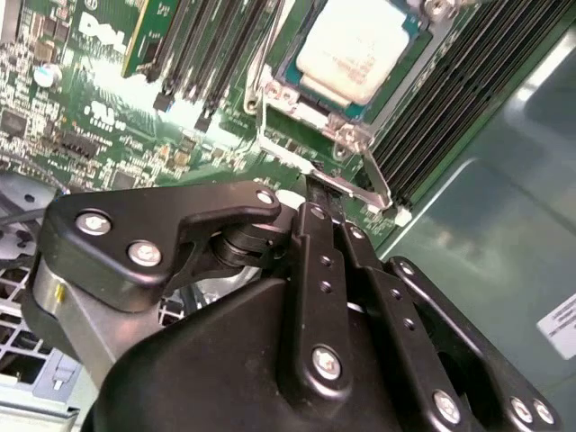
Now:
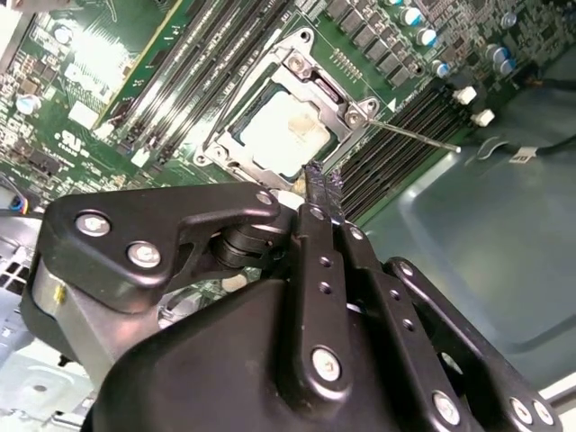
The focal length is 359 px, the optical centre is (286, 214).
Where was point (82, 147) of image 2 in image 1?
[116, 118]
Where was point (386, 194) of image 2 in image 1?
[486, 107]
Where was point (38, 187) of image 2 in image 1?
[79, 177]
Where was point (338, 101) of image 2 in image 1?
out of view
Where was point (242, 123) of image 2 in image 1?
[296, 45]
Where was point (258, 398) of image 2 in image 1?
on the gripper
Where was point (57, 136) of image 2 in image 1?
[86, 110]
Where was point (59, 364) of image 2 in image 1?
hidden
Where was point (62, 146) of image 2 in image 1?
[94, 121]
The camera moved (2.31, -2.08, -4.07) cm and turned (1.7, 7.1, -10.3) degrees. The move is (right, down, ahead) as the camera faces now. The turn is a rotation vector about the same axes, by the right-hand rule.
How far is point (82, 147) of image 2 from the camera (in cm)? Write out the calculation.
In image 1: (116, 118)
Lens distortion: small
With the camera's turn undone = (116, 118) rotated by (-1.7, -7.1, 10.3) degrees = (81, 89)
Disparity in y = 89 − 147 = -58 px
Pixels from centre = 89 − 214 = -125 px
Depth = (focal length × move down − pixels from centre × move ahead) / disparity = (359 × (-2.08) − (-125) × (-4.07)) / (-58) = (-746.72 − 508.75) / (-58) = -1255.47 / (-58) = 21.6 cm
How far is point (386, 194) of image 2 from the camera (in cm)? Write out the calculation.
In image 1: (486, 107)
Lens distortion: small
With the camera's turn undone = (486, 107) rotated by (-1.7, -7.1, 10.3) degrees = (444, 156)
Disparity in x = 444 − 386 = 58 px
Pixels from centre = 444 − 286 = 158 px
Depth = (focal length × move right − pixels from centre × move ahead) / disparity = (359 × 2.31 − 158 × (-4.07)) / 58 = (829.29 − (-643.06)) / 58 = 1472.35 / 58 = 25.4 cm
